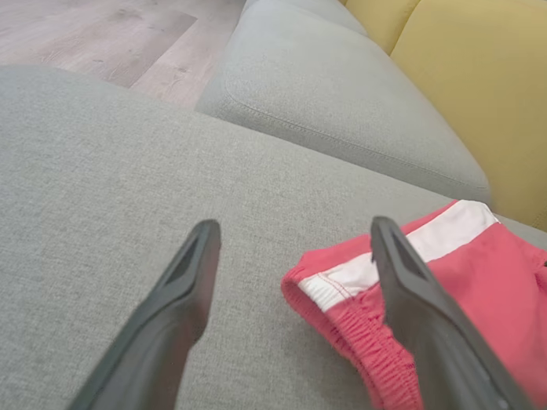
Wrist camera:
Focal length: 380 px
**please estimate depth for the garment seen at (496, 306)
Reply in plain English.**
It's 251 millimetres away.

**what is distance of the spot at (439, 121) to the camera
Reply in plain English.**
Depth: 847 millimetres.

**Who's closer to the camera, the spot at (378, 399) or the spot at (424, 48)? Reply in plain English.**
The nearer one is the spot at (378, 399).

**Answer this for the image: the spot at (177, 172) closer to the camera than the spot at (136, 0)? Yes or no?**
yes

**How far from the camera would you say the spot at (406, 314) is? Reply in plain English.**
About 80 millimetres from the camera.

